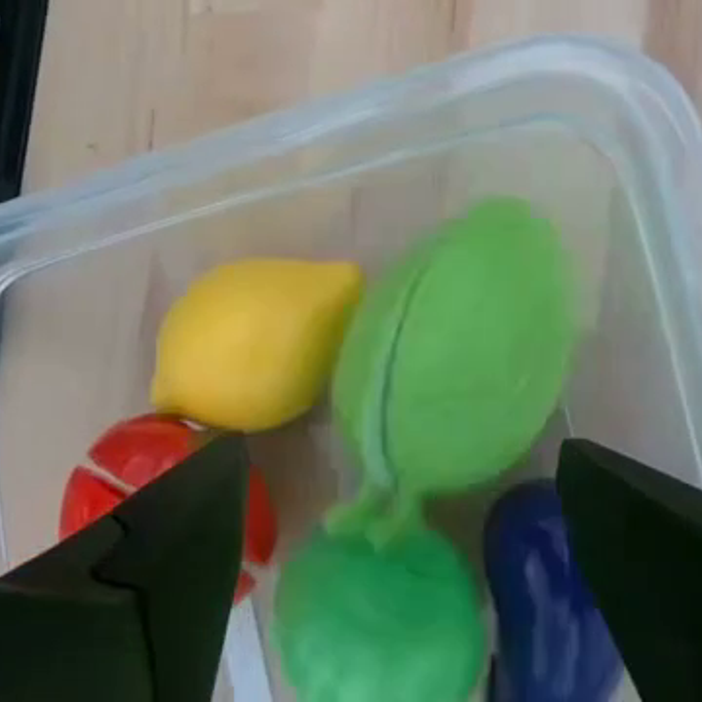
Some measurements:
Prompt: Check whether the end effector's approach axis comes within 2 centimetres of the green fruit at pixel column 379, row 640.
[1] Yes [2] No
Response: 2

